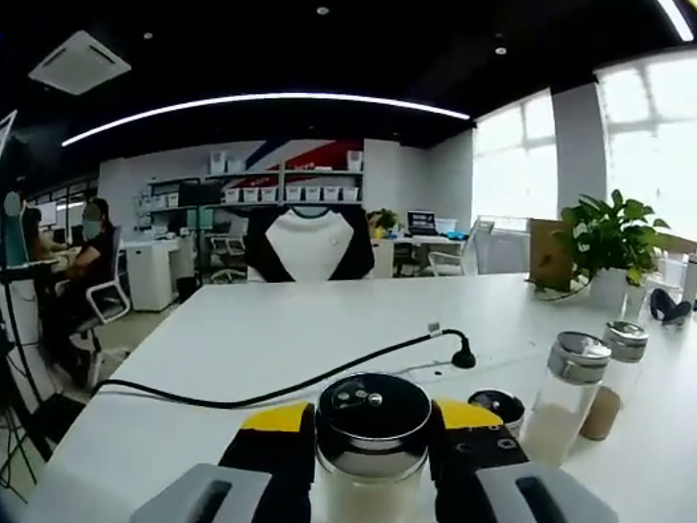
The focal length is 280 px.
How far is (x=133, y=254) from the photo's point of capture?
2351 millimetres

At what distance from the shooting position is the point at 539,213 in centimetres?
258.4

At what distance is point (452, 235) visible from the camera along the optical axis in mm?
3229

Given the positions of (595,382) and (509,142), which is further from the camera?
(509,142)

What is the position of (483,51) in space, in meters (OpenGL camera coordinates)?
(1.340, 2.268, -2.071)

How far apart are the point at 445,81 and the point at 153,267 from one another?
159.54 inches

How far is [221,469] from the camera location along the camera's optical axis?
2.14 inches

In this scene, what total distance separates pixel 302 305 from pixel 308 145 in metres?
4.808

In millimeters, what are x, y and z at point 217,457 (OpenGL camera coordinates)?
(-127, -175, -190)

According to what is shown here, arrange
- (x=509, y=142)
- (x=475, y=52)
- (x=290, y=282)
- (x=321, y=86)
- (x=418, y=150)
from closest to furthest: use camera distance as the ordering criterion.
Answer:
(x=290, y=282)
(x=475, y=52)
(x=509, y=142)
(x=321, y=86)
(x=418, y=150)

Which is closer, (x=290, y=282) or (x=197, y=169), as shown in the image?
(x=290, y=282)

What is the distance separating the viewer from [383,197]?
16.407 ft

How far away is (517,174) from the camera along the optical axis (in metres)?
2.913

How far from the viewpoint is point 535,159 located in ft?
8.384

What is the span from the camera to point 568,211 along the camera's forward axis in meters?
0.676

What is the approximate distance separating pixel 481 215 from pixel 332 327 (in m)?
3.847

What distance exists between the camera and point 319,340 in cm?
46.7

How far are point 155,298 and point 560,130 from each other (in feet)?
15.099

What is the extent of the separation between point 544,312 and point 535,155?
2.911 metres

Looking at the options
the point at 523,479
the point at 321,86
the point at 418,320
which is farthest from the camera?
the point at 321,86

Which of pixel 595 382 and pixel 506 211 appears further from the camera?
pixel 506 211

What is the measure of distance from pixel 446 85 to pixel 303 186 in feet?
9.399

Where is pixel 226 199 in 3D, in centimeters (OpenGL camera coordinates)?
(-219.1, 111.8, -459.5)
